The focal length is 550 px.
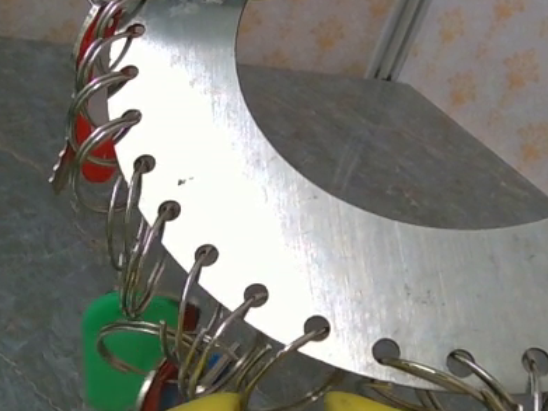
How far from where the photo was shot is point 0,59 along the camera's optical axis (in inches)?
20.55

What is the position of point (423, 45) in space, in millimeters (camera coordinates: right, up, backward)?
(228, 242, -828)

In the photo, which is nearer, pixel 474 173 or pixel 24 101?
pixel 24 101

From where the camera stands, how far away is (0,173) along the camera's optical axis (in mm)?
384

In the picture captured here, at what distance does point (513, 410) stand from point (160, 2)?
0.107 metres

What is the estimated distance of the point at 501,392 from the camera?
0.265 ft

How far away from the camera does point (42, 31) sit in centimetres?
64.9

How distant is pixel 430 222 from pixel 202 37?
0.419 meters

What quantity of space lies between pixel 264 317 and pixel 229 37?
0.201 feet

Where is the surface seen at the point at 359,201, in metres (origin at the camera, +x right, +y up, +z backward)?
(0.078, 0.004, -0.496)

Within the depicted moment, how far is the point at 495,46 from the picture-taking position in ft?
2.347

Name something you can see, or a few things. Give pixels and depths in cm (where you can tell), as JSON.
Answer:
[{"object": "red key", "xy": [98, 152], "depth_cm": 11.5}, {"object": "green key", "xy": [118, 348]}]

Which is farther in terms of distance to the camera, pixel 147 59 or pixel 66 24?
pixel 66 24

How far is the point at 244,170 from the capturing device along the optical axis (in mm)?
103

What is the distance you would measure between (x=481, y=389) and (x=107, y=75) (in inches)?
3.61

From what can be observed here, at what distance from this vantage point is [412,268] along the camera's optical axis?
9.1cm

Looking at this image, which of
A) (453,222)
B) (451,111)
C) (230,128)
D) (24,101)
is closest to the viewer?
(230,128)

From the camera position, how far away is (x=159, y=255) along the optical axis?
10.4cm
